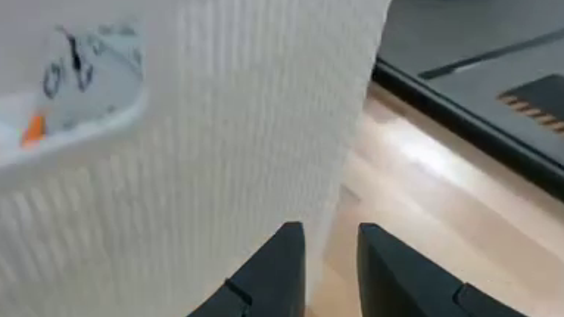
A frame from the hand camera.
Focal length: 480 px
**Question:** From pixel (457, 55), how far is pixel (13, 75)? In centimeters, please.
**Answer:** 242.7

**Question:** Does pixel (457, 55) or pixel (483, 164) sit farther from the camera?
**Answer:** pixel (457, 55)

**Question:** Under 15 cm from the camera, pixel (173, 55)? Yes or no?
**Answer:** yes

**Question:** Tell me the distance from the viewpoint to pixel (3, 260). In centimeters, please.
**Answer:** 11.0

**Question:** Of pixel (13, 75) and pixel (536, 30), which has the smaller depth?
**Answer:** pixel (13, 75)

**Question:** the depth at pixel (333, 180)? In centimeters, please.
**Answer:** 20.6

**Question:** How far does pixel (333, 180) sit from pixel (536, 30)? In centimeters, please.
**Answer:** 306.4

